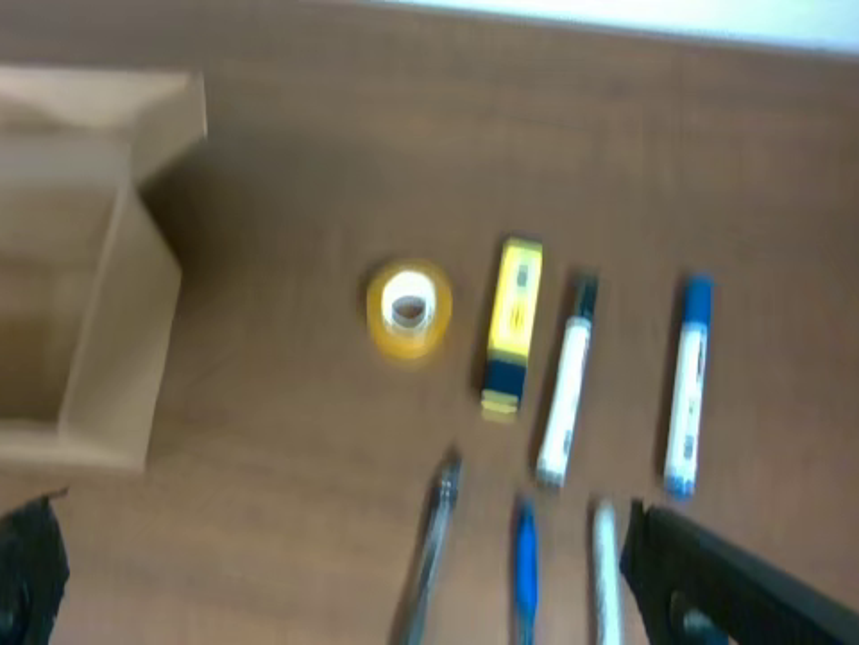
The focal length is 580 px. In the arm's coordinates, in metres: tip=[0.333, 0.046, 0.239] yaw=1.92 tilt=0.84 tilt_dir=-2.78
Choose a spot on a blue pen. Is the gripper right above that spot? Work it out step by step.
Blue pen: at (525, 529)
Going straight down, the gripper lands at: (360, 560)
Error right in the picture ≈ 0.091 m
Error up in the picture ≈ 0.017 m
Picture right, in the arm's axes = (cos(yaw), sin(yaw)) = (cos(1.92), sin(1.92)) = (-0.342, 0.940)
Picture up, in the arm's axes = (-sin(yaw), cos(yaw)) = (-0.940, -0.342)
Move = error right × picture right + error up × picture up = 0.091 × (-0.342, 0.940) + 0.017 × (-0.940, -0.342) = (-0.047, 0.080) m
Goal = tip + move = (0.333, 0.046) + (-0.047, 0.080) = (0.286, 0.126) m
Distance to move = √((-0.047)² + 0.080²) = 0.093 m
Lined up (within 0.02 m)? 0.093 ≥ 0.02, so no
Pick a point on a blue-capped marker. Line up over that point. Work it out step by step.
Blue-capped marker: at (680, 473)
Going straight down, the gripper lands at: (360, 560)
Error right in the picture ≈ 0.181 m
Error up in the picture ≈ 0.046 m
Picture right, in the arm's axes = (cos(yaw), sin(yaw)) = (cos(1.92), sin(1.92)) = (-0.342, 0.940)
Picture up, in the arm's axes = (-sin(yaw), cos(yaw)) = (-0.940, -0.342)
Move = error right × picture right + error up × picture up = 0.181 × (-0.342, 0.940) + 0.046 × (-0.940, -0.342) = (-0.105, 0.154) m
Goal = tip + move = (0.333, 0.046) + (-0.105, 0.154) = (0.228, 0.200) m
Distance to move = √((-0.105)² + 0.154²) = 0.186 m
Lined up already (within 0.02 m)? 0.186 ≥ 0.02, so no
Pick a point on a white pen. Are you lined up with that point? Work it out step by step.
White pen: at (577, 334)
Going straight down, the gripper lands at: (360, 560)
Error right in the picture ≈ 0.134 m
Error up in the picture ≈ 0.130 m
Picture right, in the arm's axes = (cos(yaw), sin(yaw)) = (cos(1.92), sin(1.92)) = (-0.342, 0.940)
Picture up, in the arm's axes = (-sin(yaw), cos(yaw)) = (-0.940, -0.342)
Move = error right × picture right + error up × picture up = 0.134 × (-0.342, 0.940) + 0.130 × (-0.940, -0.342) = (-0.168, 0.081) m
Goal = tip + move = (0.333, 0.046) + (-0.168, 0.081) = (0.165, 0.127) m
Distance to move = √((-0.168)² + 0.081²) = 0.187 m
Lined up (within 0.02 m)? 0.187 ≥ 0.02, so no
